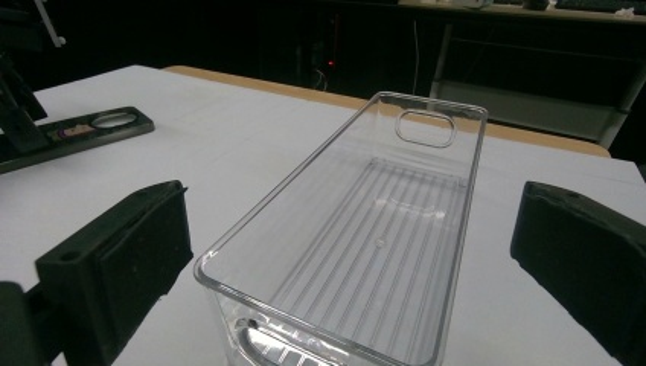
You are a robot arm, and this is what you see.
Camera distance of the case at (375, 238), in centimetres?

26 centimetres

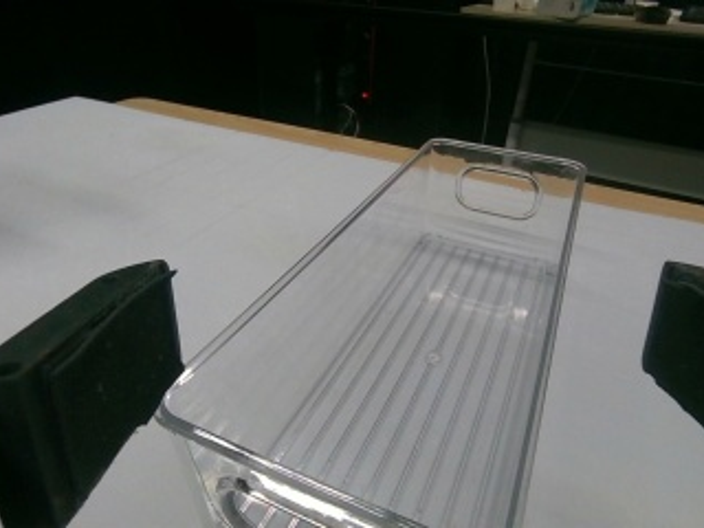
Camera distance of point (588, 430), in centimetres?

21 centimetres

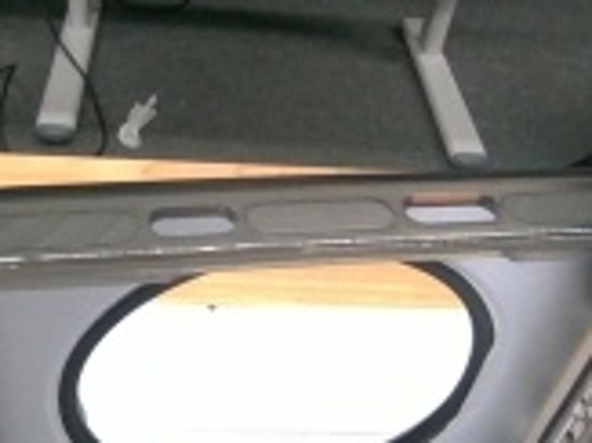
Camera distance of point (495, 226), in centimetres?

8 centimetres

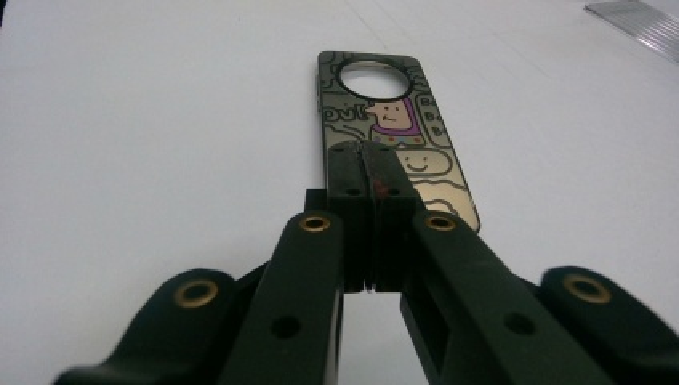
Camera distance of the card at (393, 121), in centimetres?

22 centimetres

